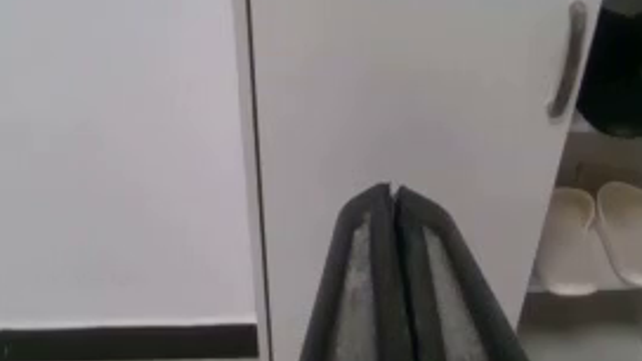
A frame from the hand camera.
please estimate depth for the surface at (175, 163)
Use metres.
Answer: 0.946 metres
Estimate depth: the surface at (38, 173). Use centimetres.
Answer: 94.2 centimetres
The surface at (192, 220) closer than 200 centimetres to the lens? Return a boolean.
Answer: true
